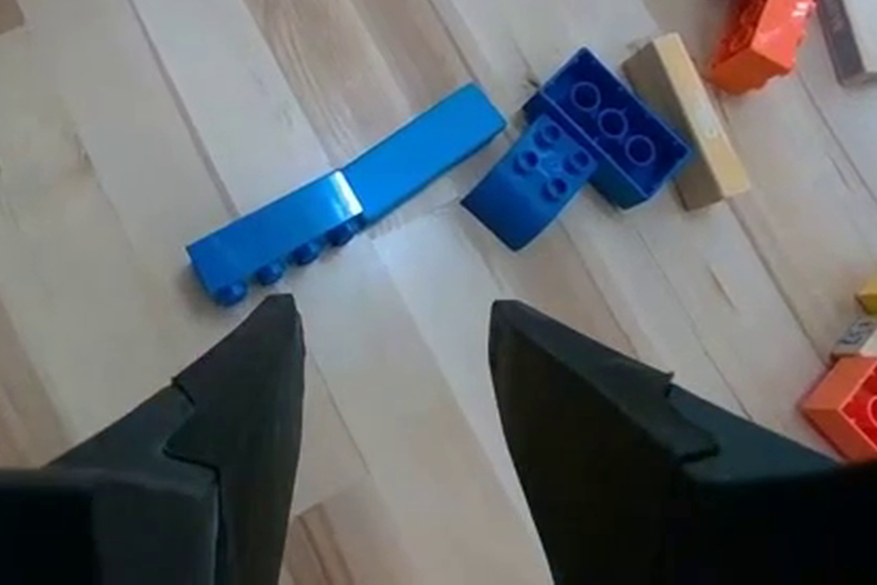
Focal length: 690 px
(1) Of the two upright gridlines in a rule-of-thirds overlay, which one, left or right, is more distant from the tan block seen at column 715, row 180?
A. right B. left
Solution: B. left
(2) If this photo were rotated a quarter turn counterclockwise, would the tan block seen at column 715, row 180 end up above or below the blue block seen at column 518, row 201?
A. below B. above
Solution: B. above
